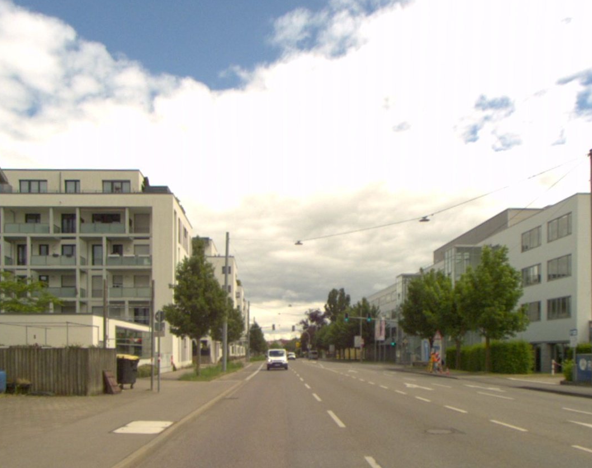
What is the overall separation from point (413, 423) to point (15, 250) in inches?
1821

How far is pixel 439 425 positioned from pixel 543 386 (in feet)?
43.7

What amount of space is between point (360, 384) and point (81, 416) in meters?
14.1

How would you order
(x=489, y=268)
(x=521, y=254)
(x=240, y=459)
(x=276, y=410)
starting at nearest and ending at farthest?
1. (x=240, y=459)
2. (x=276, y=410)
3. (x=489, y=268)
4. (x=521, y=254)

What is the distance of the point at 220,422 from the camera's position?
11.3 meters

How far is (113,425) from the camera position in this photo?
9900 millimetres

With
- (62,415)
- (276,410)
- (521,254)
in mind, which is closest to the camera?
(62,415)

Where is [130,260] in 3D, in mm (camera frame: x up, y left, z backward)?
(-2456, 14873, -45593)

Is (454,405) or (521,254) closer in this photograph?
(454,405)

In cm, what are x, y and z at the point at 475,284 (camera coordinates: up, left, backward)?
(-362, -1232, -3587)

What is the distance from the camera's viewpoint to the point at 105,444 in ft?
25.9

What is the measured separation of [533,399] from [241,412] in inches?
381

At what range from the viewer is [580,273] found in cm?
4505

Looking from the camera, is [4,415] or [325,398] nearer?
[4,415]

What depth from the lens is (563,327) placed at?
152 ft

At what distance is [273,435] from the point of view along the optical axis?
9.09m

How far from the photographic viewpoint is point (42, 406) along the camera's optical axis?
42.0 ft

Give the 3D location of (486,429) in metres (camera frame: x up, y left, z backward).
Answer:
(-3.81, -3.74, -9.56)

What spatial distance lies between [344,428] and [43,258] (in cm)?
4225

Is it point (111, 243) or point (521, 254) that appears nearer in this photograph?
point (111, 243)

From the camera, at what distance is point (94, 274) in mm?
46899

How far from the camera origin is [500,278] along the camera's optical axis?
117ft

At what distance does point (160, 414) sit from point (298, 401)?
4.96m
